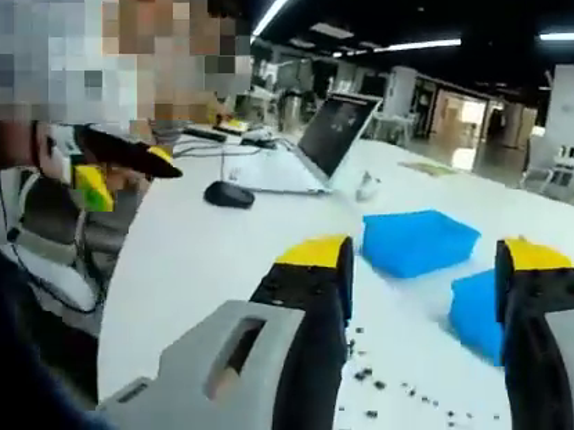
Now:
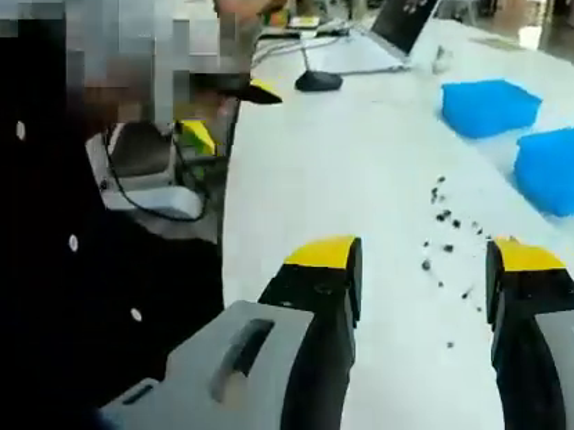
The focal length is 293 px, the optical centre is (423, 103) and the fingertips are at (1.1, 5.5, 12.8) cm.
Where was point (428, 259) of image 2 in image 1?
[346, 428]
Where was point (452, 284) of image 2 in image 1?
out of view
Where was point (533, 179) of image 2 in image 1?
[472, 325]
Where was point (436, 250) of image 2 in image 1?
[356, 417]
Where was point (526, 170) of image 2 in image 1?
[463, 318]
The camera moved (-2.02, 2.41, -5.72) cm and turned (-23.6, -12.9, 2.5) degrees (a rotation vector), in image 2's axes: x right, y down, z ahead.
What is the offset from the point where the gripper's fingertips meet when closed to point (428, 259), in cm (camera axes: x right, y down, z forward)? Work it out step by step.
Match in image 1: (346, 428)
Lens distortion: too large to triangulate
Depth ≈ 24.8 cm
Right of the camera ≈ 0.4 cm
Down from the camera ≈ 14.8 cm
From the fingertips = (right, down, depth) - fingertips = (0.4, 14.8, 24.8) - (1.1, 5.5, 12.8) = (-0.7, 9.3, 12.0) cm
Would closing now pinch that exact spot? no
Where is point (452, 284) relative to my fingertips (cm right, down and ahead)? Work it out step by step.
Match in image 1: out of view, so can't triangulate
Depth ≈ 22.3 cm
Right of the camera ≈ 2.6 cm
Down from the camera ≈ 16.1 cm
From the fingertips = (right, down, depth) - fingertips = (2.6, 16.1, 22.3) - (1.1, 5.5, 12.8) = (1.5, 10.6, 9.5) cm
Would closing now pinch that exact spot? no
